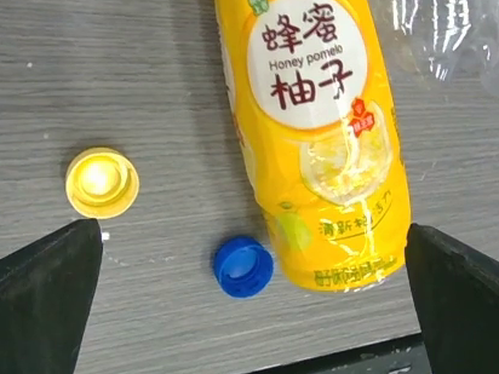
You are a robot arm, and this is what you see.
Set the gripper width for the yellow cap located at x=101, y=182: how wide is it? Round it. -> 3 cm.
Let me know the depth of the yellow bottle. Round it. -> 20 cm.
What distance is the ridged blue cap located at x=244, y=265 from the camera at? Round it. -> 28 cm.
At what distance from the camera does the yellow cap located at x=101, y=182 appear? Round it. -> 23 cm.
